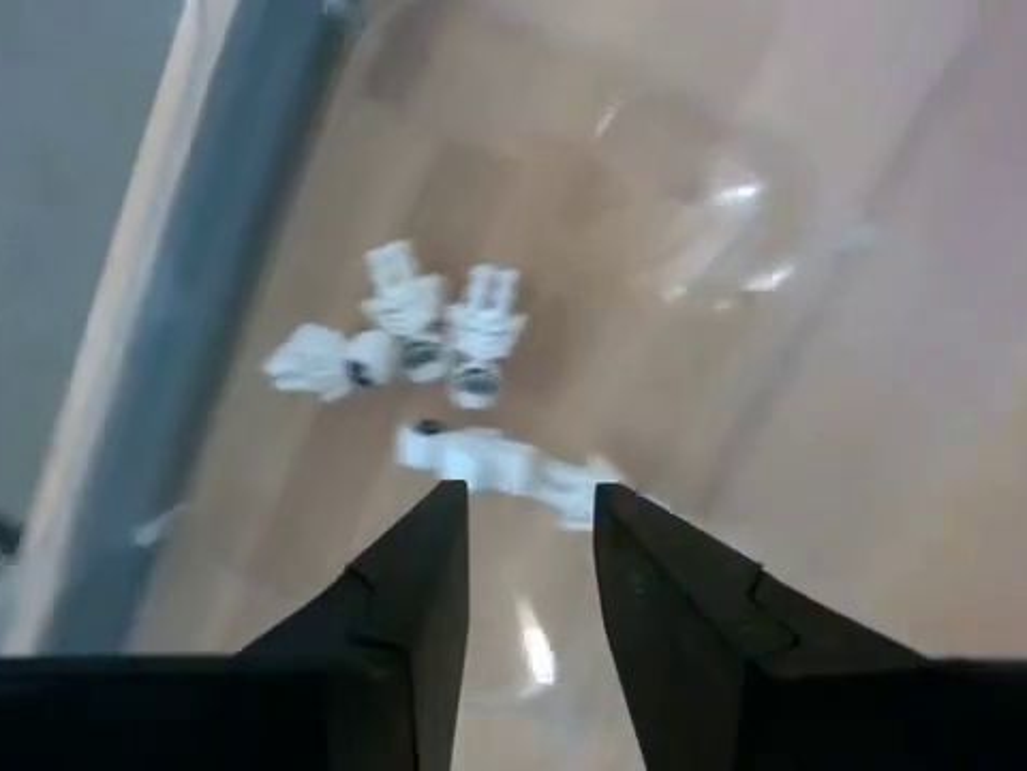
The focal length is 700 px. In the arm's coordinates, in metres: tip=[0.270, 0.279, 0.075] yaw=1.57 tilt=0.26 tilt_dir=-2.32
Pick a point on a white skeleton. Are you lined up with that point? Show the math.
White skeleton: at (420, 341)
Going straight down, the gripper lands at: (564, 415)
Error right in the image ≈ -0.034 m
Error up in the image ≈ 0.020 m
Image right, in the arm's axes = (cos(yaw), sin(yaw)) = (cos(1.57), sin(1.57)) = (0.001, 1.000)
Image up, in the arm's axes = (-sin(yaw), cos(yaw)) = (-1.000, 0.001)
Move = error right * image right + error up * image up = -0.034 * (0.001, 1.000) + 0.020 * (-1.000, 0.001) = (-0.020, -0.034) m
Goal = tip + move = (0.270, 0.279) + (-0.020, -0.034) = (0.250, 0.245) m
Distance to move = sqrt((-0.020)^2 + (-0.034)^2) = 0.039 m
Lined up (within 0.02 m)? 0.039 >= 0.02, so no
